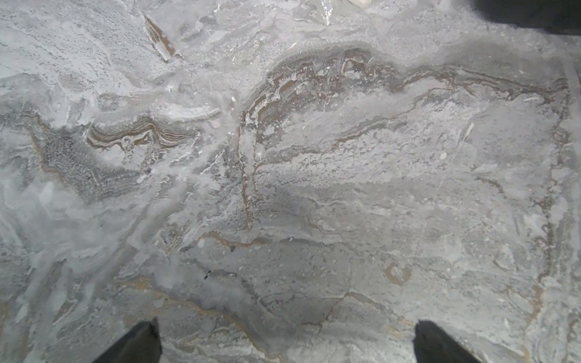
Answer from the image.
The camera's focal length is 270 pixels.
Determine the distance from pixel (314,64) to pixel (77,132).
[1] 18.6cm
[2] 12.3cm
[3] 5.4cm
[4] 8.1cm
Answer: [1]
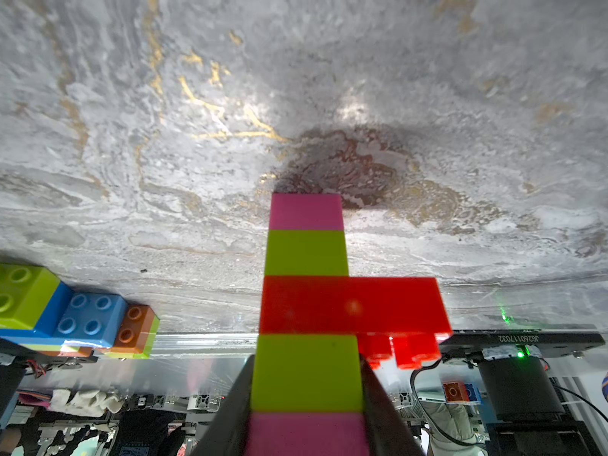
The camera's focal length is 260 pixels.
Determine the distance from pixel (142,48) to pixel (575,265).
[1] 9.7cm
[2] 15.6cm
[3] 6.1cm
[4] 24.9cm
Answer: [4]
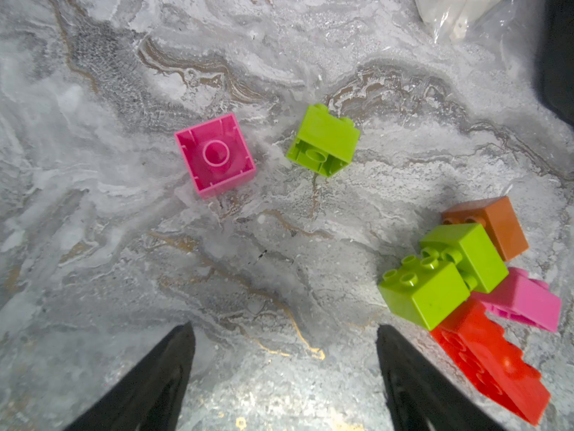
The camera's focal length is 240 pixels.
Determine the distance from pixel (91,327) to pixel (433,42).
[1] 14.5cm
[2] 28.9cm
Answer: [2]
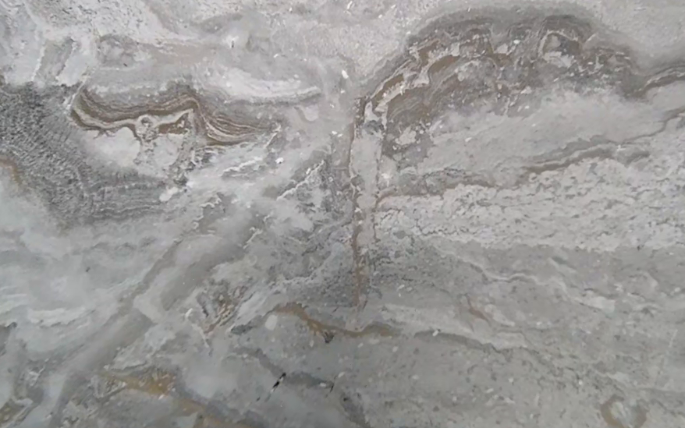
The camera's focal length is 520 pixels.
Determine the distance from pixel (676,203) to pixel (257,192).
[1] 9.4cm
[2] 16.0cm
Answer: [2]
